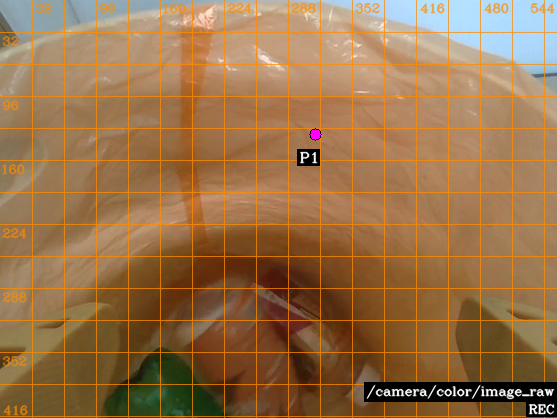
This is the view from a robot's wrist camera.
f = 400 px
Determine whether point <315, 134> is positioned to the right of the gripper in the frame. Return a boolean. true
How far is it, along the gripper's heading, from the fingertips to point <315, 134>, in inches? Estimated 4.3 in.
